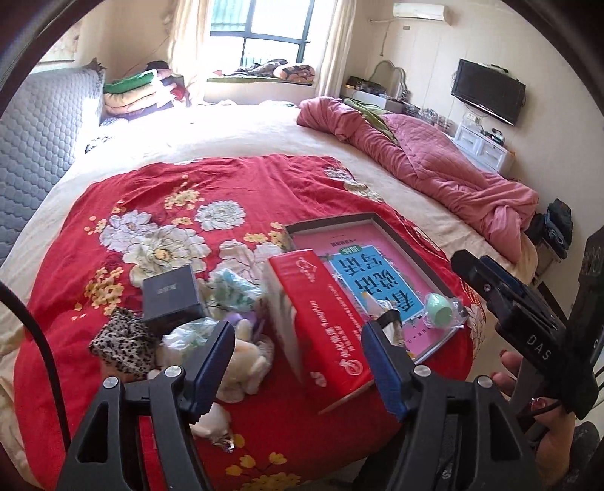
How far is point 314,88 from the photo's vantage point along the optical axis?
8.103ft

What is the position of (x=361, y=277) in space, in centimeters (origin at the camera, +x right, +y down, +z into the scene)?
(10.5, 2.3, 38.6)

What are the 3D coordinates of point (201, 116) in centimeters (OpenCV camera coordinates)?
(-59.1, -89.1, 109.9)

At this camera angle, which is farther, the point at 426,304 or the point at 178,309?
the point at 426,304

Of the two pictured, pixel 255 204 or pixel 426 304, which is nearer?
pixel 426 304

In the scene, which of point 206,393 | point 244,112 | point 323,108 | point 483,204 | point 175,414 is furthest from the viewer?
point 244,112

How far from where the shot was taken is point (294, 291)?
244 millimetres

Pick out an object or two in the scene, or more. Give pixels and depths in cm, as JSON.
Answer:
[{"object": "leopard-print cloth", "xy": [123, 342], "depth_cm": 20.2}, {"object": "cream plush toy", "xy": [245, 368], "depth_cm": 20.2}, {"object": "grey-rimmed tray", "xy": [414, 257], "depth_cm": 42.2}, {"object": "small black box", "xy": [172, 297], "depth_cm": 24.0}, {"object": "red box", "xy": [325, 325], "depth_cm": 22.1}, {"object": "pink quilt", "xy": [434, 166], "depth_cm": 70.9}]

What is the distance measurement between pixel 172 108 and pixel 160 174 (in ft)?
4.495

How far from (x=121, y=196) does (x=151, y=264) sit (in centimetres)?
29.3

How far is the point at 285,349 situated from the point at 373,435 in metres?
0.164

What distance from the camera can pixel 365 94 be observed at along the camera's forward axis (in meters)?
2.296

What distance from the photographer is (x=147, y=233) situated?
1.291ft

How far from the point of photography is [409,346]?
303mm

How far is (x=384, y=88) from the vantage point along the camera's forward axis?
8.434 ft

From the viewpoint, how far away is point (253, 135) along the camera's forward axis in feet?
2.880

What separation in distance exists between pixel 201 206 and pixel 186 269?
0.251 metres

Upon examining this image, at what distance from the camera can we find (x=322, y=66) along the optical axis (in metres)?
2.172
